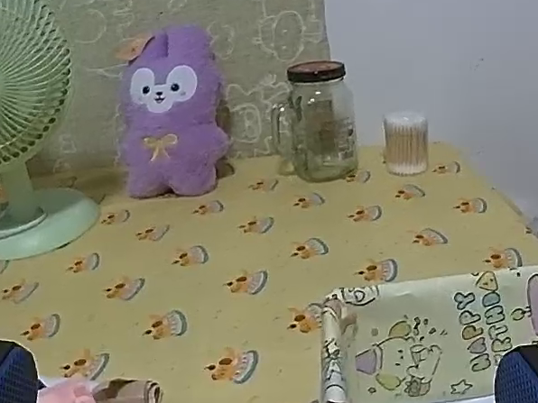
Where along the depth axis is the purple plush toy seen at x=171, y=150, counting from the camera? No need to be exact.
68 cm
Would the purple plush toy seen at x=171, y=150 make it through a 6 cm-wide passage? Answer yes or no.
no
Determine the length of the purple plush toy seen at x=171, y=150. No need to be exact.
22 cm
